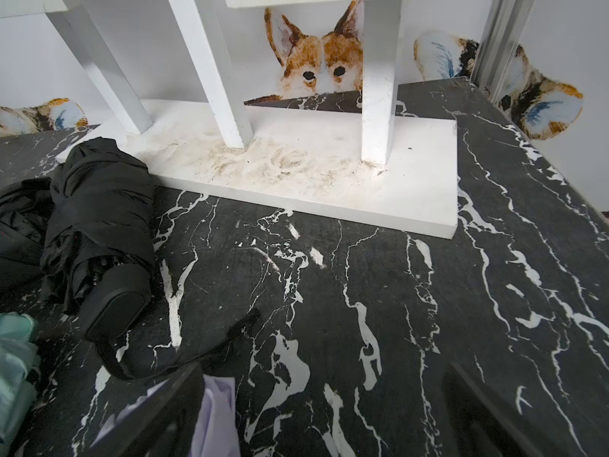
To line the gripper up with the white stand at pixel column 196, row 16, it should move 10.8 centimetres to the left and 14.2 centimetres up.
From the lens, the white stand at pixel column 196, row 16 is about 21.1 centimetres away.
